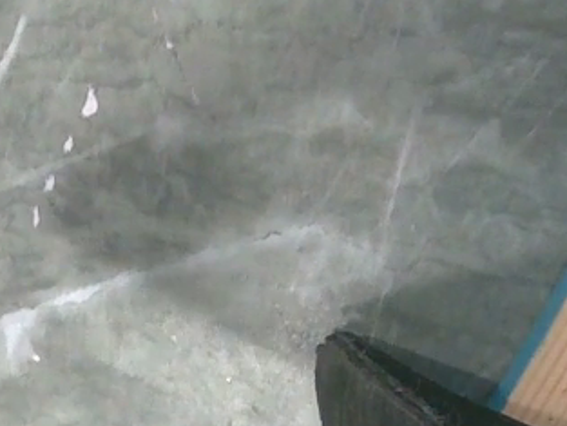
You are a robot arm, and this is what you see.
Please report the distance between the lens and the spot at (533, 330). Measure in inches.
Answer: 5.6 in.
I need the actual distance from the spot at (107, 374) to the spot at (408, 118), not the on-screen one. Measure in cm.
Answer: 8.7 cm.
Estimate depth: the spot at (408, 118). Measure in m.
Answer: 0.144 m.
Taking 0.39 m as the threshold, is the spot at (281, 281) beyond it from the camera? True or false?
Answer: False.
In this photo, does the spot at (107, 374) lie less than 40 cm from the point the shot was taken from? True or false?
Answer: True.
